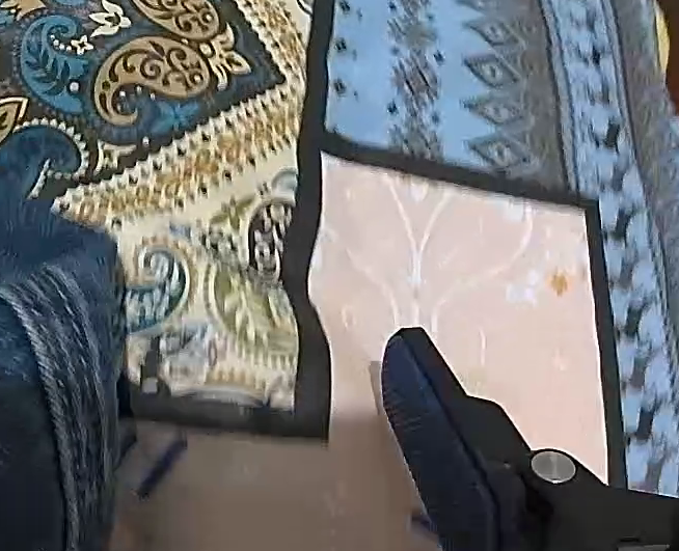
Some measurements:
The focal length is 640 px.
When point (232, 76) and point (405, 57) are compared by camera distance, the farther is point (405, 57).
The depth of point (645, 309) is 182 millimeters.
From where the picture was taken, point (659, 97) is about 227 millimeters away.
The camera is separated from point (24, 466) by 80 millimeters.
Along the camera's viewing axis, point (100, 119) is 132 millimeters out.
